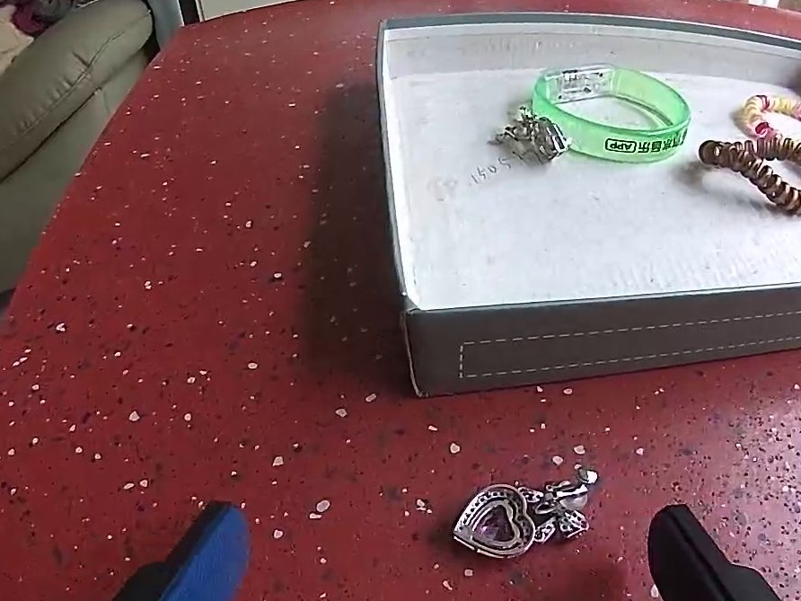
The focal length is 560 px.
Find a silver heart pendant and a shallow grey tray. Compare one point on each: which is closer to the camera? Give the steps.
Silver heart pendant: pixel (496, 526), depth ≈ 12.9 cm
Shallow grey tray: pixel (571, 267), depth ≈ 18.0 cm
Compare the depths: 12.9 < 18.0
Closer to the camera: silver heart pendant
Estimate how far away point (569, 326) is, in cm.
13.3
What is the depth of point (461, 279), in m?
0.18
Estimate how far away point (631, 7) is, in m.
0.38
